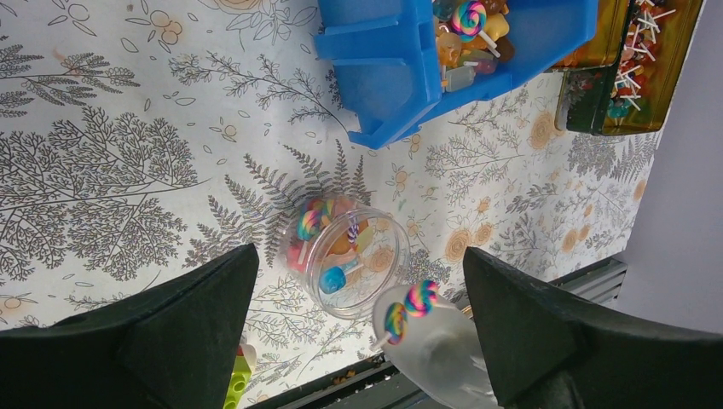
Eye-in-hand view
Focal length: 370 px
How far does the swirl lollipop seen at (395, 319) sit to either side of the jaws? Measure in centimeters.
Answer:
Right by 2.2cm.
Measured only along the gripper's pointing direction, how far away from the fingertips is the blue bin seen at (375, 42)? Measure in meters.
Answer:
0.109m.
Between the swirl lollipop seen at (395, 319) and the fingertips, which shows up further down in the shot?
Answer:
The swirl lollipop seen at (395, 319).
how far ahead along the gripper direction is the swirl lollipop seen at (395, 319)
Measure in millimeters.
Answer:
15mm.
